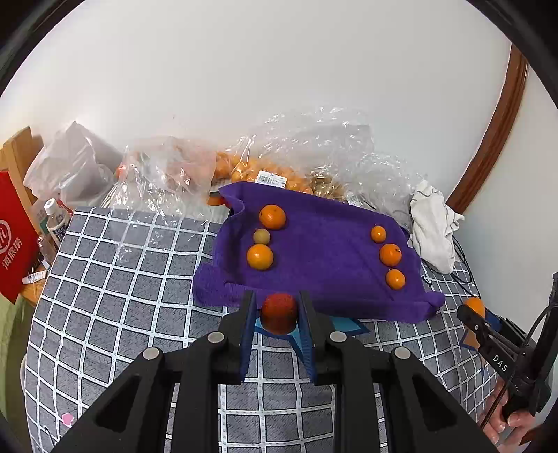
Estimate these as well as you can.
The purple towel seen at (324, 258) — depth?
approx. 33.0 cm
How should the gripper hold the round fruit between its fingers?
Grip it gently but securely so it isn't crushed or dropped.
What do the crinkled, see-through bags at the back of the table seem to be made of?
Clear plastic
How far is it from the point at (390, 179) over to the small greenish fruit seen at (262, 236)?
approx. 36.1 cm
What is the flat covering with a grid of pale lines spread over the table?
A checked tablecloth
